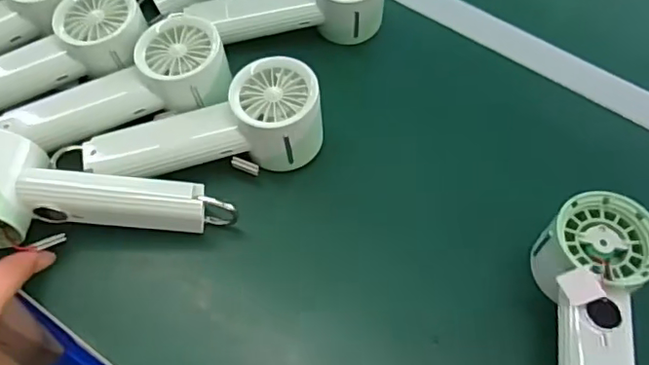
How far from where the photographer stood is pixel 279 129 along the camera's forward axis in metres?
0.375

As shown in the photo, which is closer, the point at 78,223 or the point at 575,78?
the point at 78,223

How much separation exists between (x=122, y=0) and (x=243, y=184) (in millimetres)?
171

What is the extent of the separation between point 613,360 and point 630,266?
5.9 cm

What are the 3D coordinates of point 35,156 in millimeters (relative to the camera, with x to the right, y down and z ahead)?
(-198, -18, 368)

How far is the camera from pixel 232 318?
385mm

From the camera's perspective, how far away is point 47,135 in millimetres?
389

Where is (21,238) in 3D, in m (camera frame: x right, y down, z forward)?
(-0.198, 0.037, 0.354)

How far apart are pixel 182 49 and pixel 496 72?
0.282 m

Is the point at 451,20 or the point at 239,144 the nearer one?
the point at 239,144

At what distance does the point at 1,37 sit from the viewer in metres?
0.422

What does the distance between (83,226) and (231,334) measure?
0.416 feet

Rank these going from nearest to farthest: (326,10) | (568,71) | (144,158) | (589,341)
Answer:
(589,341) < (144,158) < (326,10) < (568,71)

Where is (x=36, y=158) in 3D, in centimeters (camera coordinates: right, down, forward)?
(-19.8, -1.7, 36.9)

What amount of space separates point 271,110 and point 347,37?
0.452 feet

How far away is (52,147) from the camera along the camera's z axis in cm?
38.7

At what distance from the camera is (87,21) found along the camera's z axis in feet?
1.326

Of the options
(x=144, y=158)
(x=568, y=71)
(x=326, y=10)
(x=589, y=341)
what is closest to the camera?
(x=589, y=341)

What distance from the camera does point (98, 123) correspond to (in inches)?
15.71

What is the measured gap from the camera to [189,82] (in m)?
0.386

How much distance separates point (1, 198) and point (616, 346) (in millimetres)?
390

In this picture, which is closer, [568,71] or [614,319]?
[614,319]

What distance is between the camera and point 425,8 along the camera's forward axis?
581 mm
